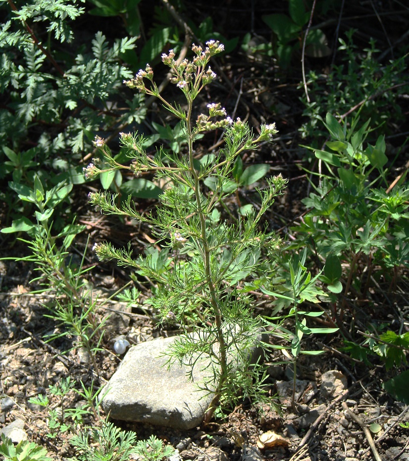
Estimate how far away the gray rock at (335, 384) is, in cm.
245.7
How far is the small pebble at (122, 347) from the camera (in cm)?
268.8
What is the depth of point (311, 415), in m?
2.352
